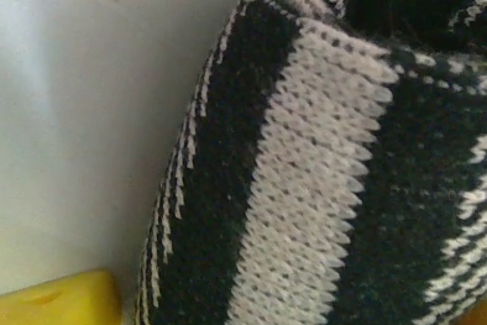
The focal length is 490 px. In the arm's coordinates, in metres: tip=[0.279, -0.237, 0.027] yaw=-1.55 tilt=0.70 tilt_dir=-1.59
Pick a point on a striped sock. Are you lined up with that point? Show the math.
Striped sock: pixel (343, 184)
Where the gripper would land if lowered straight down: (237, 254)
Offset right in the image ≈ -0.007 m, ignoring height (the point only appears right of the landing spot because of the viewpoint)
Offset up in the image ≈ 0.040 m
Image right, in the arm's axes = (cos(yaw), sin(yaw)) = (cos(-1.55), sin(-1.55)) = (0.021, -1.000)
Image up, in the arm's axes = (-sin(yaw), cos(yaw)) = (1.000, 0.021)
Move = offset right · image right + offset up · image up = -0.007 · (0.021, -1.000) + 0.040 · (1.000, 0.021) = (0.040, 0.008) m
Goal = tip + move = (0.279, -0.237) + (0.040, 0.008) = (0.319, -0.229) m
Length of the move = √(0.040² + 0.008²) = 0.041 m
Lined up (within 0.02 m)? 0.041 ≥ 0.02, so no
